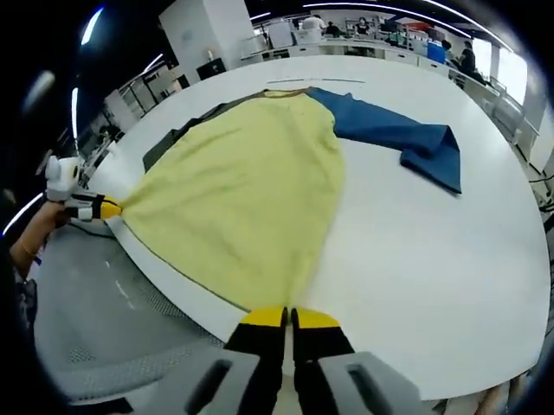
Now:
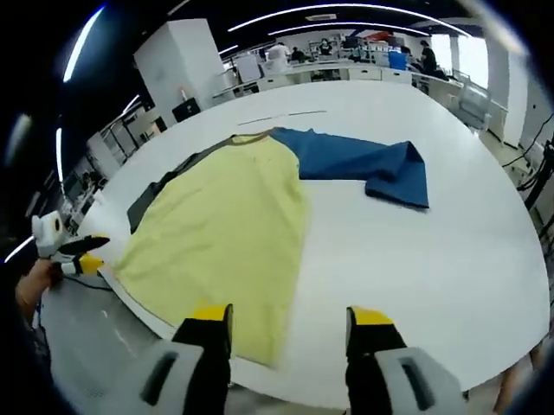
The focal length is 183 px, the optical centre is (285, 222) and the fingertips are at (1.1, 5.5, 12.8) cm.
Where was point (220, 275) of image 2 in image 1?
[241, 220]
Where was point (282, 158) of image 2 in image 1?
[317, 114]
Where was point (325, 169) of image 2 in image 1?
[361, 131]
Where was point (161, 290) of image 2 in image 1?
[172, 233]
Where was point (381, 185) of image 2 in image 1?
[417, 159]
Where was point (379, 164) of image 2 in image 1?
[416, 139]
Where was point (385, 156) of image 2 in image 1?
[423, 132]
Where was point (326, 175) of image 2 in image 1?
[362, 137]
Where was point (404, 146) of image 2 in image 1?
[443, 129]
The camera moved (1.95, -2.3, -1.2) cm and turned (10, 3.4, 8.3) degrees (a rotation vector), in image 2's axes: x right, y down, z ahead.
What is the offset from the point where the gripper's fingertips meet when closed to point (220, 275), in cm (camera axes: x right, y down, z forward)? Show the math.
In image 1: (241, 220)
Lens distortion: too large to triangulate
Depth ≈ 19.1 cm
Right of the camera ≈ -7.4 cm
Down from the camera ≈ 6.0 cm
From the fingertips = (right, down, depth) − fingertips = (-7.4, 6.0, 19.1) − (1.1, 5.5, 12.8) = (-8.5, 0.5, 6.3) cm
Between the fingers? no
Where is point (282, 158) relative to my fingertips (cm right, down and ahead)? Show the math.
In image 1: (317, 114)
Lens distortion: too large to triangulate
Depth ≈ 29.9 cm
Right of the camera ≈ -0.6 cm
Down from the camera ≈ -10.9 cm
From the fingertips = (right, down, depth) − fingertips = (-0.6, -10.9, 29.9) − (1.1, 5.5, 12.8) = (-1.7, -16.4, 17.1) cm
Between the fingers? no
